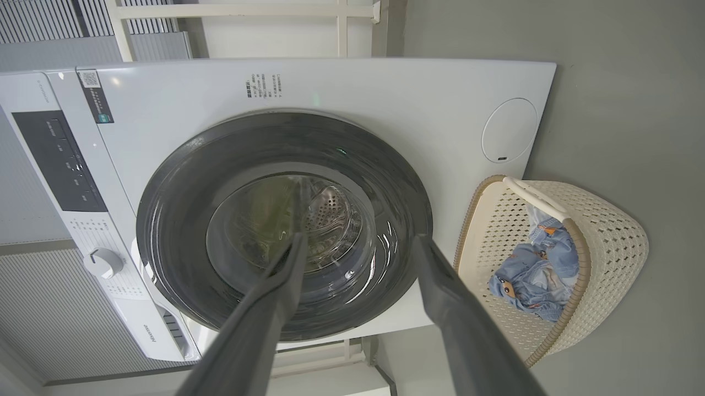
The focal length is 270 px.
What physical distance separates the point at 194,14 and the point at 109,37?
38.9cm

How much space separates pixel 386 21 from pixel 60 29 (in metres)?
1.213

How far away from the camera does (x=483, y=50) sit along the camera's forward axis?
0.602 meters

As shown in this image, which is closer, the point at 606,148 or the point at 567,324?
the point at 567,324

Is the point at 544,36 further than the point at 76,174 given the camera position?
Yes

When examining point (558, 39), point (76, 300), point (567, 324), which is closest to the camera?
point (567, 324)

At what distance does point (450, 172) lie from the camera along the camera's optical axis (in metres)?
0.470

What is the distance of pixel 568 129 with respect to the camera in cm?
43.1

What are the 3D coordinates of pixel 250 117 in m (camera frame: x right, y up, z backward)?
(-0.121, 0.093, -0.328)

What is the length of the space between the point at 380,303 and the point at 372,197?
0.243m

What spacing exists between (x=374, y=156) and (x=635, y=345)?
1.465 feet

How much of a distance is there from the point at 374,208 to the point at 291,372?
5.110 ft

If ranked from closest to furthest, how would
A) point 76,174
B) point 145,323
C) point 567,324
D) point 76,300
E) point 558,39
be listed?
point 567,324 → point 76,174 → point 558,39 → point 145,323 → point 76,300

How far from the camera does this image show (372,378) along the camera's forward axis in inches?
56.27

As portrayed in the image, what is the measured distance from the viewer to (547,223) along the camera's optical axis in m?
0.353

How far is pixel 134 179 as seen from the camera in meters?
0.384

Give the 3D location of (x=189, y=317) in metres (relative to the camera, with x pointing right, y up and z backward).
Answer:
(-0.290, -0.221, -0.483)

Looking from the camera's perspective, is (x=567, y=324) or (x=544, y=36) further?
(x=544, y=36)

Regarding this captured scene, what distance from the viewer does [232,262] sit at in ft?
1.625

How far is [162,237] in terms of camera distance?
39.1 cm

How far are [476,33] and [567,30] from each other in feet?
0.804

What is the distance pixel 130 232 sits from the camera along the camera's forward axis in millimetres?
419

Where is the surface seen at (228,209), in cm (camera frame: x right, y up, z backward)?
(-19.4, -2.3, -43.3)
